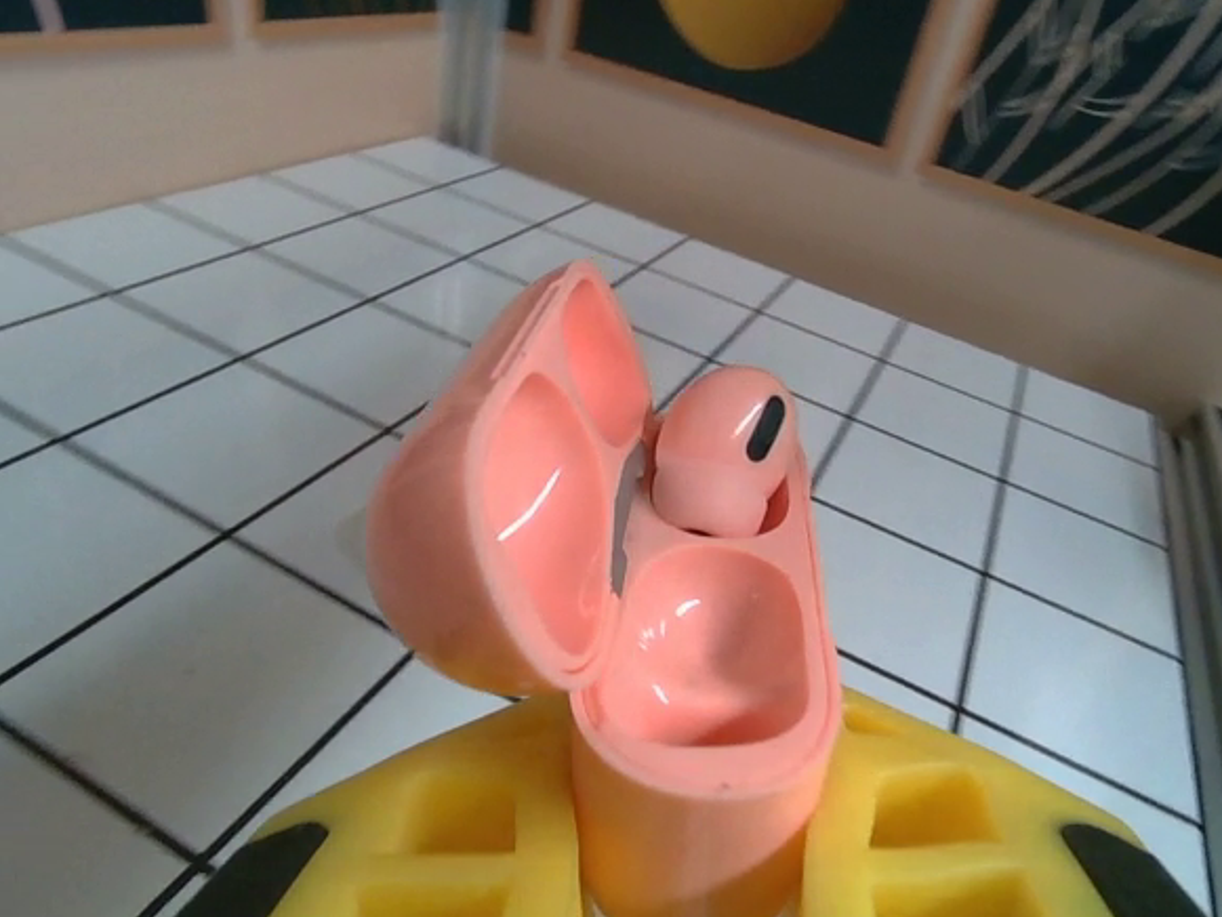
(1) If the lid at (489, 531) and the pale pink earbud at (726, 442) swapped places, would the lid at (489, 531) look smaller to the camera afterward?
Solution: Yes.
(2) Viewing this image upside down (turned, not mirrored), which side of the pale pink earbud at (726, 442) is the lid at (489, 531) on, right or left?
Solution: Right.
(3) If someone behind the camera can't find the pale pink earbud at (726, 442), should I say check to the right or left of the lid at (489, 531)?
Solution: Right.
